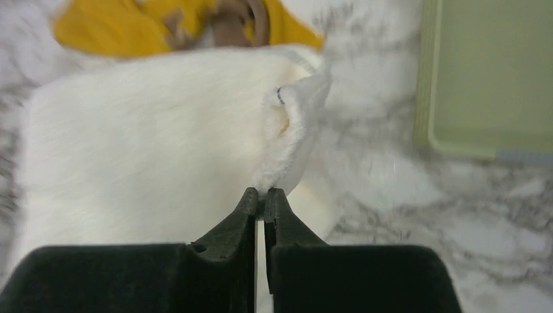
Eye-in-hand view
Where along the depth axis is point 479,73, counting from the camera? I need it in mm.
358 millimetres
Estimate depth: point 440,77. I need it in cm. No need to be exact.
36 centimetres
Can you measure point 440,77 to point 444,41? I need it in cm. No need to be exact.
5 centimetres
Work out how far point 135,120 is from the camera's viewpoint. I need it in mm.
271 millimetres
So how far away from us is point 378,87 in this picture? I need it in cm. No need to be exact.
38 centimetres
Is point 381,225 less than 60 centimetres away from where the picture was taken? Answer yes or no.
yes
